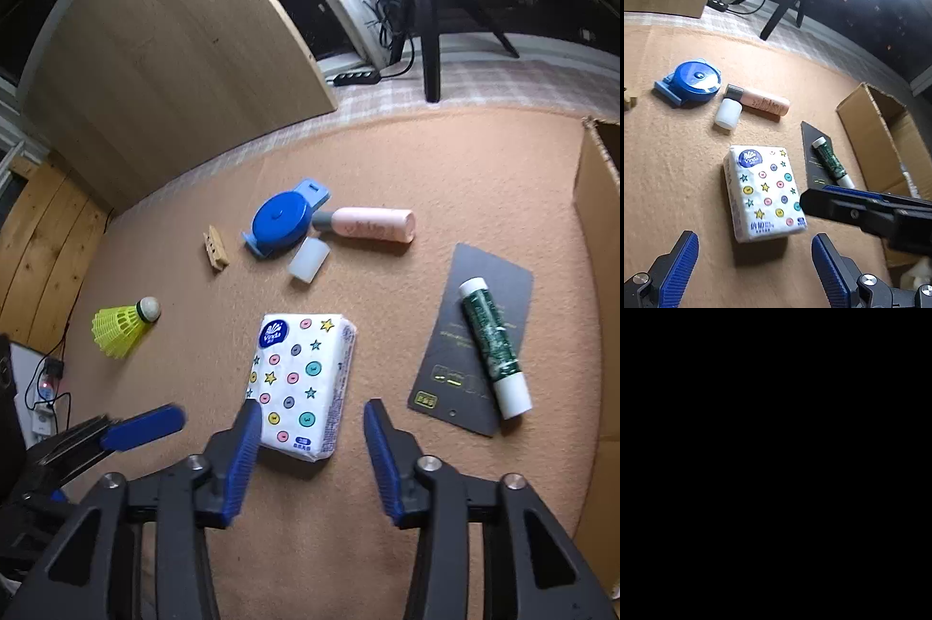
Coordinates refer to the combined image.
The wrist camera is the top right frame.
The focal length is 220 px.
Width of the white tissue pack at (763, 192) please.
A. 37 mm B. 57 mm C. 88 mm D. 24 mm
B
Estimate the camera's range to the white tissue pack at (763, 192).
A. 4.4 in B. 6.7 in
B
